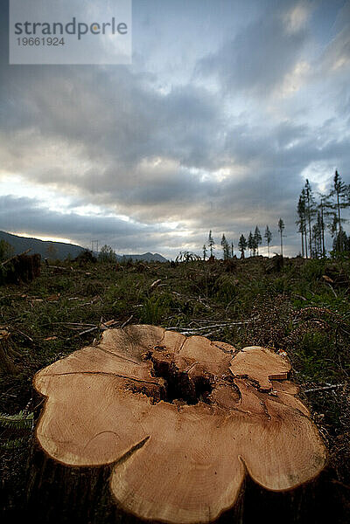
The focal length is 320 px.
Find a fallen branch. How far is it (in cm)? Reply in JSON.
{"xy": [324, 388], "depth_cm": 154.2}
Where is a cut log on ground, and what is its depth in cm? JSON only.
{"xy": [178, 423], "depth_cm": 100.4}
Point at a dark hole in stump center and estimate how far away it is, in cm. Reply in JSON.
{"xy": [181, 383], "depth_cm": 128.0}
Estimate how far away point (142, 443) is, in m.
0.92
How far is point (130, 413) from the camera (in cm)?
103.3
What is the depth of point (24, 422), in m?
1.14
